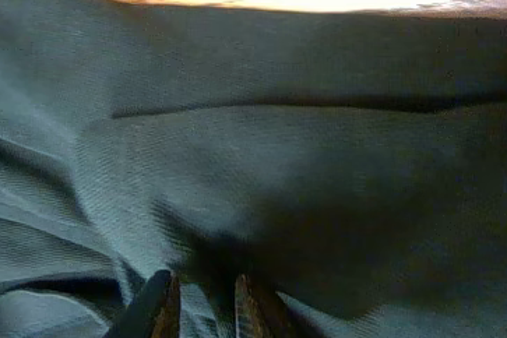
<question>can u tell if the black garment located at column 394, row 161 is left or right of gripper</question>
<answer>right</answer>
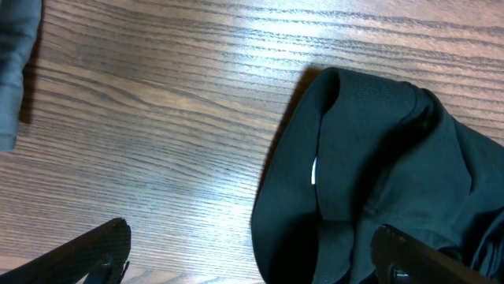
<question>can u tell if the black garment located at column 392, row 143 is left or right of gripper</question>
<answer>right</answer>
